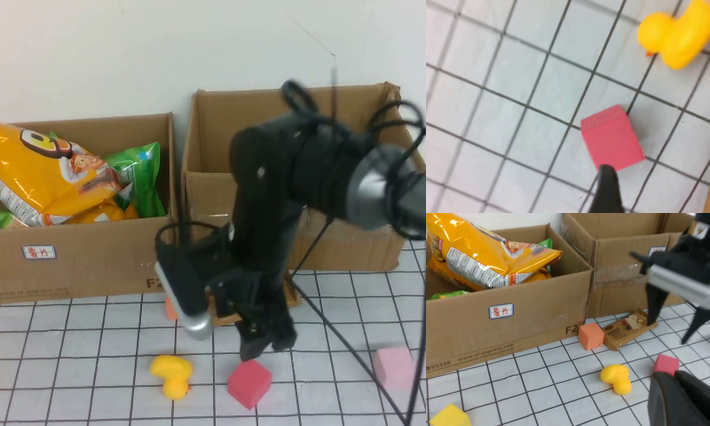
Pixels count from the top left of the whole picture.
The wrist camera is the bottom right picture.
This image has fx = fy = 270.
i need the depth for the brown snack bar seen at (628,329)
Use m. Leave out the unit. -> 0.551
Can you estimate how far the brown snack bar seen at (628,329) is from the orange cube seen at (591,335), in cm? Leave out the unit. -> 9.3
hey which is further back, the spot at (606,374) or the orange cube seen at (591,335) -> orange cube seen at (591,335)
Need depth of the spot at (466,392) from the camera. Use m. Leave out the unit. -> 0.425
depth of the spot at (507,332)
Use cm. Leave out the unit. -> 45.6
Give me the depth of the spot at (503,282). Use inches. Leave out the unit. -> 15.0
